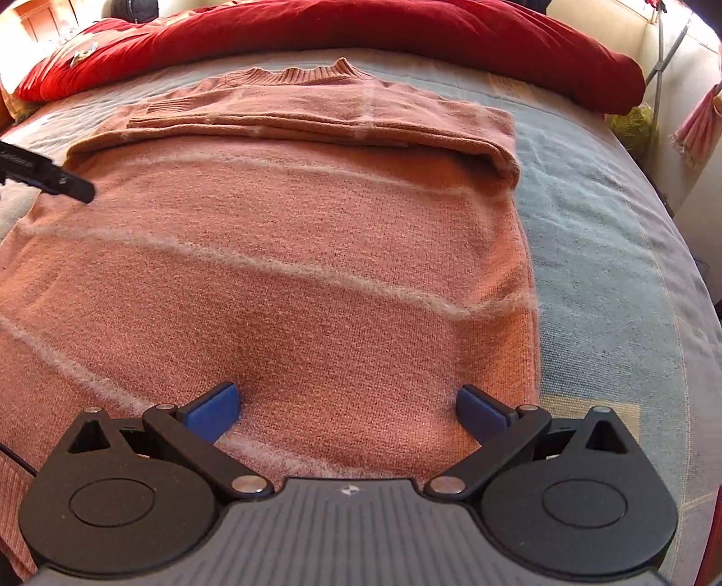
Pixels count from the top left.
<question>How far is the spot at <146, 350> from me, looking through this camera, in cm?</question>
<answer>Approx. 14.7 centimeters.</answer>
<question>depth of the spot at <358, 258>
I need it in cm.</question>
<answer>Approx. 18.0 centimeters.</answer>
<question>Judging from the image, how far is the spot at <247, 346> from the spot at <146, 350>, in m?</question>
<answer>Approx. 0.055 meters.</answer>
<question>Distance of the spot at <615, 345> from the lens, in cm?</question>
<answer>Approx. 16.3 centimeters.</answer>
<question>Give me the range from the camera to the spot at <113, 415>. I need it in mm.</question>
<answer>Approx. 128 millimeters.</answer>
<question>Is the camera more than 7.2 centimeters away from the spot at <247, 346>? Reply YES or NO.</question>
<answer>YES.</answer>
